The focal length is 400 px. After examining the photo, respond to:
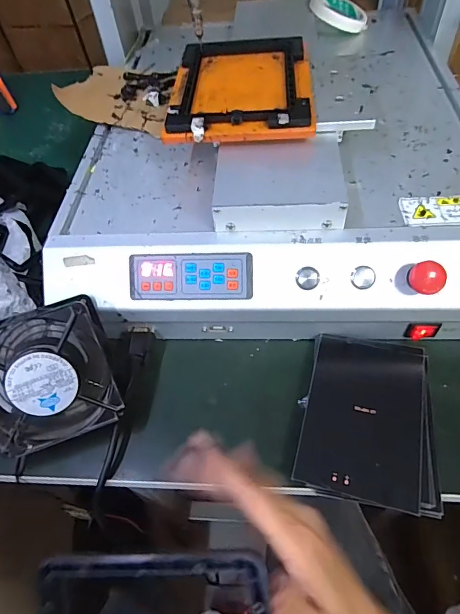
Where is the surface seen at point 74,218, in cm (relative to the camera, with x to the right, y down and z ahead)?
(-16.1, -9.1, 41.2)

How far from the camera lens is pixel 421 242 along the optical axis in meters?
0.354

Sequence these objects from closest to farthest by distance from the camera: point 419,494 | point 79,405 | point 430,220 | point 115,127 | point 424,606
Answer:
1. point 419,494
2. point 430,220
3. point 79,405
4. point 115,127
5. point 424,606

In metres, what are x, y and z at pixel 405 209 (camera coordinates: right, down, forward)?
(0.166, -0.092, 0.378)

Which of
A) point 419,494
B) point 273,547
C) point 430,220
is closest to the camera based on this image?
point 273,547

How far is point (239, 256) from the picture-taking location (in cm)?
36.9

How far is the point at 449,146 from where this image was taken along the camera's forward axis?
16.86 inches

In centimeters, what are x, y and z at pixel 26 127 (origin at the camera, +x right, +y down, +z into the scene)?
(-42.7, -37.6, 83.9)

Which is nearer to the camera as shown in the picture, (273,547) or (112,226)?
(273,547)

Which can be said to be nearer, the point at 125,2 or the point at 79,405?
the point at 79,405

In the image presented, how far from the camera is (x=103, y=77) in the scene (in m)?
0.564

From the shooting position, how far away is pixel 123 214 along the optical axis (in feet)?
1.342

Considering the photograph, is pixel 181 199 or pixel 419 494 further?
pixel 181 199

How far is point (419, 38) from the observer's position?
1.901 ft

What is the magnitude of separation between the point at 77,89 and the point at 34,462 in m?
0.456

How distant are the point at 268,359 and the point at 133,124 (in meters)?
0.333

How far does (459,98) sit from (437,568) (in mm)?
778

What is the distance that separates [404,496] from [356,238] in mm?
222

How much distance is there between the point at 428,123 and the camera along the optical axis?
1.499 feet

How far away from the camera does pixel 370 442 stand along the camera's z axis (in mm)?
355

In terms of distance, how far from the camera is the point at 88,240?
390 mm

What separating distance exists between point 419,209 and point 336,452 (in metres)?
0.236

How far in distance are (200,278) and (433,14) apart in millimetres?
540
